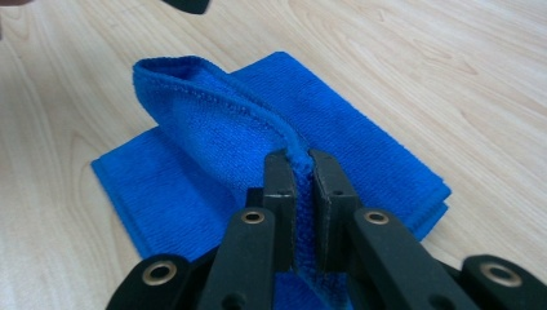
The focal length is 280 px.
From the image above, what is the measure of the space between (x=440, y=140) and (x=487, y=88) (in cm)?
7.7

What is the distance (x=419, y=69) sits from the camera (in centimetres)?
23.5

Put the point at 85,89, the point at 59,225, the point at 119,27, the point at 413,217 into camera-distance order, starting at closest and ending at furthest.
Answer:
the point at 413,217
the point at 59,225
the point at 85,89
the point at 119,27

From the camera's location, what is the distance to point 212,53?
0.245 m

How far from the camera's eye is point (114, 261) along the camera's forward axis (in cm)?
14.6

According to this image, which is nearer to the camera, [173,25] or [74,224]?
[74,224]

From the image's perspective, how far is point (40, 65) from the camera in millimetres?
234

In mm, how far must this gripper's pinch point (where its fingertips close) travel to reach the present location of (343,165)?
46

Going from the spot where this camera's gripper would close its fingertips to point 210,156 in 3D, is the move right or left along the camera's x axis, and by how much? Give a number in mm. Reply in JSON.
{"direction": "left", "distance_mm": 32}

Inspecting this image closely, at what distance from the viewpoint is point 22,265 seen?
0.474ft

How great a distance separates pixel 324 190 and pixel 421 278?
0.033 metres

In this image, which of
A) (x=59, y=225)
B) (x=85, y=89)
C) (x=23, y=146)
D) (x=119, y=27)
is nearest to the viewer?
(x=59, y=225)

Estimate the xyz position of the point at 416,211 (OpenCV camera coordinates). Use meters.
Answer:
(0.069, 0.027, 0.135)

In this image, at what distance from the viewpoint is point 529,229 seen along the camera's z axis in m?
0.157

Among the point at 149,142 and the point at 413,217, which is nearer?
the point at 413,217

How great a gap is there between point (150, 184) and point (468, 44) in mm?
292

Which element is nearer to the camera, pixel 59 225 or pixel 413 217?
pixel 413 217

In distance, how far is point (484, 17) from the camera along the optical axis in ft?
0.921

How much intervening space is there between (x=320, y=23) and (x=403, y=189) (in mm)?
196

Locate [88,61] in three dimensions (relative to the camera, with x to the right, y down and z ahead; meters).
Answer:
(-0.157, -0.080, 0.237)

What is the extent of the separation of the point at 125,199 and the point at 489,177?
21.8 cm

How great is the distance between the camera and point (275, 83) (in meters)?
0.176

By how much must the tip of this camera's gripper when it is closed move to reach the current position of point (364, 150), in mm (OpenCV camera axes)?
(41, -9, 39)

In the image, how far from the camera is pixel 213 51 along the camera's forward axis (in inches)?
9.69

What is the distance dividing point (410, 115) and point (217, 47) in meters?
0.171

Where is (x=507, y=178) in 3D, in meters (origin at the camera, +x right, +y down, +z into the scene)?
(0.148, 0.015, 0.176)

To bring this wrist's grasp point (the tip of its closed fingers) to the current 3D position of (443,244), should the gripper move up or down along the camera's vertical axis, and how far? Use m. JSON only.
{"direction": "down", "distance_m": 0.043}
